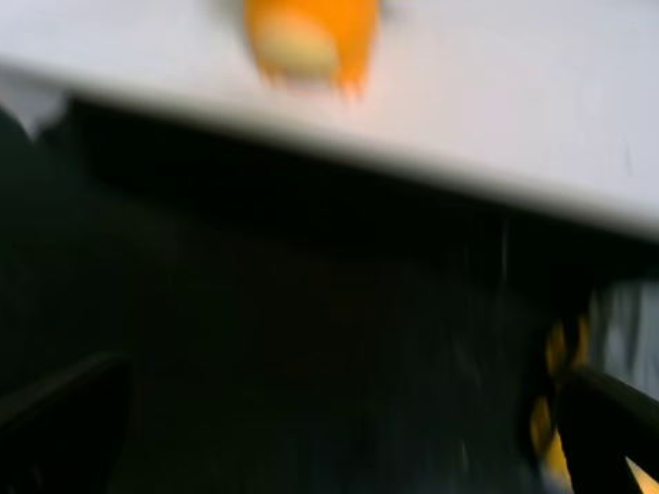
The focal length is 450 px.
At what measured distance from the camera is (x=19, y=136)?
0.36 metres

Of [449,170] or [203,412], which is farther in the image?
[203,412]

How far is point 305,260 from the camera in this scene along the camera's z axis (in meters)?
0.30

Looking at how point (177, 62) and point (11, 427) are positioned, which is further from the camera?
point (177, 62)

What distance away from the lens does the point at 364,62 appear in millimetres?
231

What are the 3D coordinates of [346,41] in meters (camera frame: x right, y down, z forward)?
(0.008, -0.095, 0.207)

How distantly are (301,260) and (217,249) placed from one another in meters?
0.06

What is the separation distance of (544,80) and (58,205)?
0.34 metres

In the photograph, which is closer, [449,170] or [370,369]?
[449,170]

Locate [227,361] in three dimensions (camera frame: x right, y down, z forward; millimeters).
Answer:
(-65, 72, 279)

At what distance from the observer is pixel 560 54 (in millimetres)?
236

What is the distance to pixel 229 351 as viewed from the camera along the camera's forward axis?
281 mm

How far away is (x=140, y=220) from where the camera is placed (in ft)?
1.06

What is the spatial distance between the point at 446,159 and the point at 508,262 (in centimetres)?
10.8

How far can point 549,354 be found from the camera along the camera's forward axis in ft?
0.88

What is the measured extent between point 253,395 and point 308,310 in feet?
0.20

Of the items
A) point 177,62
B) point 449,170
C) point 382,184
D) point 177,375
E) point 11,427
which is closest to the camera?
point 11,427

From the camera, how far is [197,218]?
321mm

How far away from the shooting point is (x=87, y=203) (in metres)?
0.33

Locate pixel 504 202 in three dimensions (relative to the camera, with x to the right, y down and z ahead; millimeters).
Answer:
(121, -31, 310)

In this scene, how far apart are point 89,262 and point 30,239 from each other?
5.5 cm

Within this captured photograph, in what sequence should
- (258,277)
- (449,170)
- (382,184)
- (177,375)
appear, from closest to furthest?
1. (449,170)
2. (177,375)
3. (258,277)
4. (382,184)

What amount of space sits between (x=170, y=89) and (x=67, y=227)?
0.498ft
